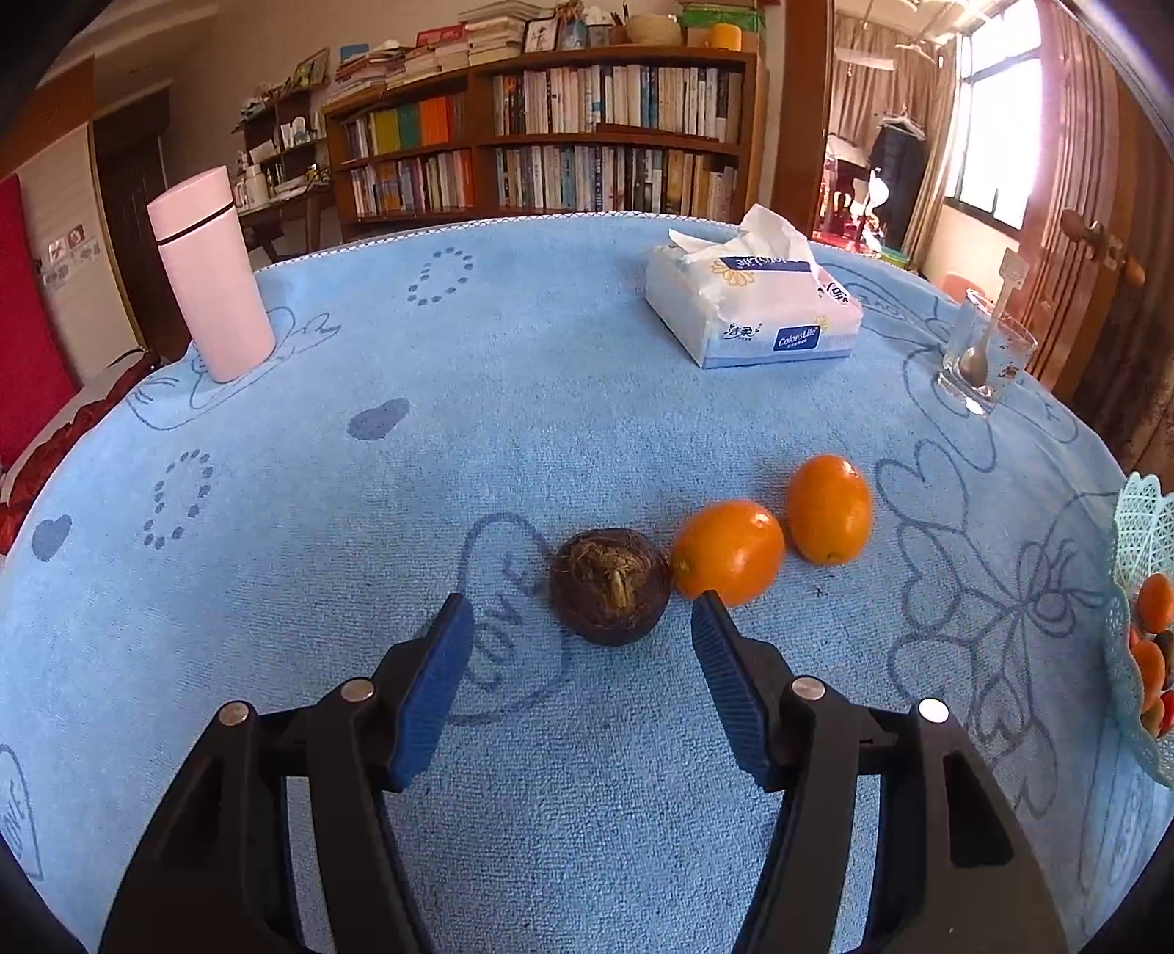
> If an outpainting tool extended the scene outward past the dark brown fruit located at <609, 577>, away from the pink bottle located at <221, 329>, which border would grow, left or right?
right
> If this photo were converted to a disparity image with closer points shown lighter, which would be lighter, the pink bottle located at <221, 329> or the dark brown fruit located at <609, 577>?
the dark brown fruit
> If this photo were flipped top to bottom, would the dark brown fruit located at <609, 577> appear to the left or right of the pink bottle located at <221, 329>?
right
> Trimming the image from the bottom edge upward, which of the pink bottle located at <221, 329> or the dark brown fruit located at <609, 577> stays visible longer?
the pink bottle
